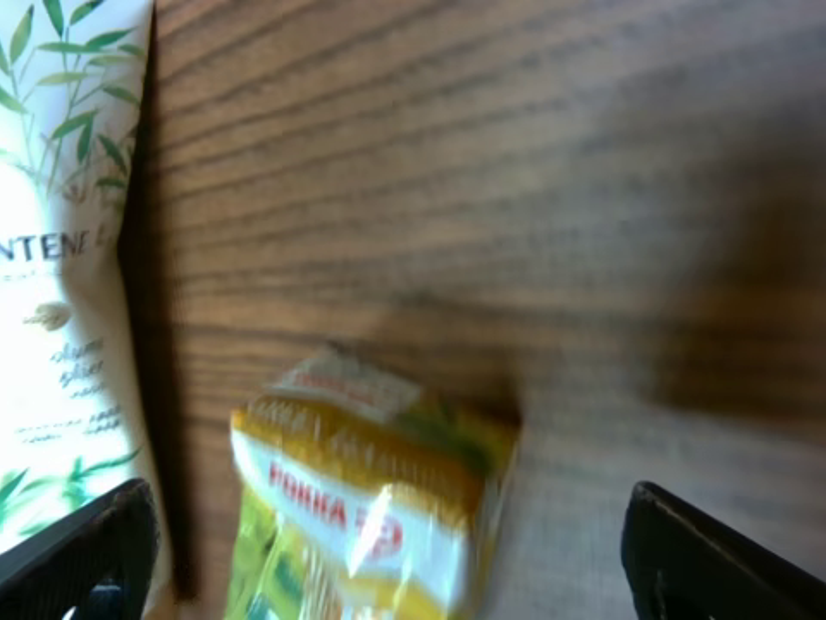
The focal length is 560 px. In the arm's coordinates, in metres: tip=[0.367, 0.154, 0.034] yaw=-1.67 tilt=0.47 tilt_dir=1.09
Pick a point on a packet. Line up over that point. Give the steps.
Packet: pixel (376, 464)
Spot straight below the gripper: (402, 490)
Error right in the picture ≈ -0.007 m
Error up in the picture ≈ 0.002 m
Picture right, in the arm's axes = (cos(yaw), sin(yaw)) = (cos(-1.67), sin(-1.67)) = (-0.099, -0.995)
Picture up, in the arm's axes = (-sin(yaw), cos(yaw)) = (0.995, -0.099)
Move = error right * picture right + error up * picture up = -0.007 * (-0.099, -0.995) + 0.002 * (0.995, -0.099) = (0.003, 0.007) m
Goal = tip + move = (0.367, 0.154) + (0.003, 0.007) = (0.370, 0.161) m
Distance to move = sqrt(0.003^2 + 0.007^2) = 0.008 m
Lined up to begin with (within 0.02 m)? 0.008 < 0.02, so yes
